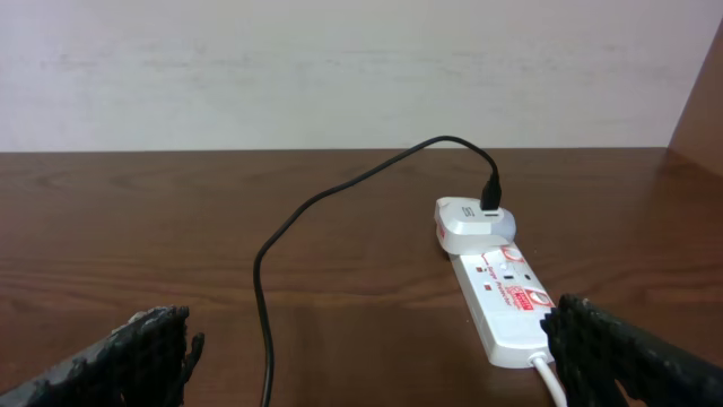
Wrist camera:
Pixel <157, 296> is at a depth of 33.3 centimeters.
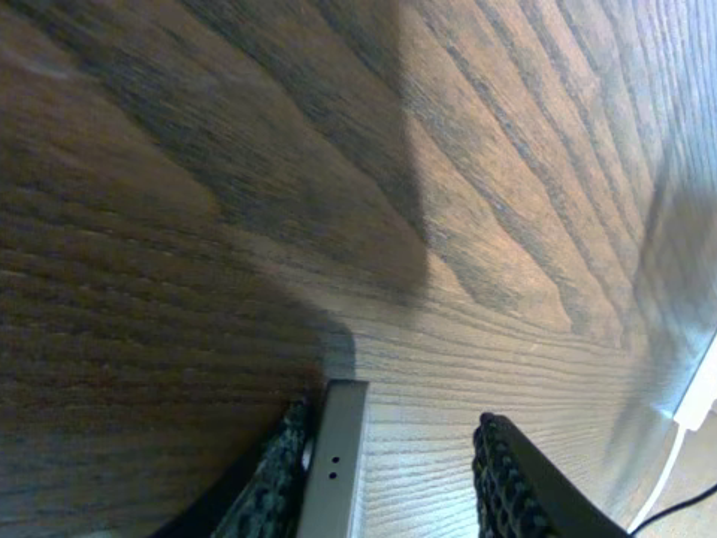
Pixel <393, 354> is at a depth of 11.3 centimeters.
